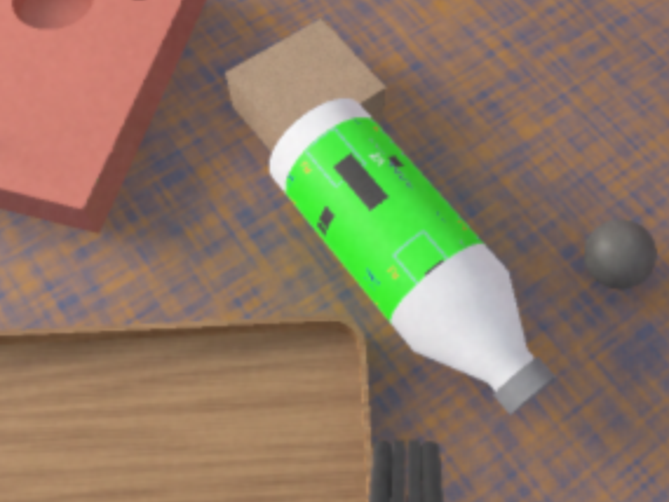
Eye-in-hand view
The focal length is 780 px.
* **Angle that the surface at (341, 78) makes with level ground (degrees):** 0°
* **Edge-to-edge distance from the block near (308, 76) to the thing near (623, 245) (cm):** 14.7 cm
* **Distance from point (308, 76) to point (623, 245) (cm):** 20.6 cm
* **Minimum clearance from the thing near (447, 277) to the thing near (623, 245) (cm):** 5.2 cm
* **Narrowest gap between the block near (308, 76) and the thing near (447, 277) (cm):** 0.5 cm
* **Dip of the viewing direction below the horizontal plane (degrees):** 65°
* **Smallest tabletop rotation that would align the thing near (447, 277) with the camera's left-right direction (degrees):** 54°
